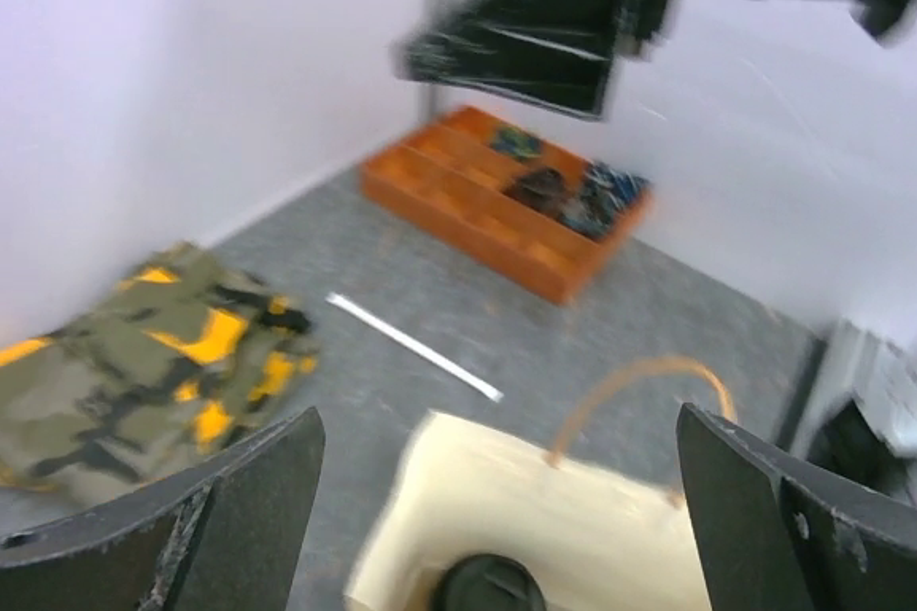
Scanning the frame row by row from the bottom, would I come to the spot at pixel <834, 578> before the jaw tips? yes
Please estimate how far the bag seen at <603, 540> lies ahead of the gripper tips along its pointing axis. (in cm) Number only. 8.0
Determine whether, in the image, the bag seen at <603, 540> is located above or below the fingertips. below
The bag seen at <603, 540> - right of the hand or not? yes
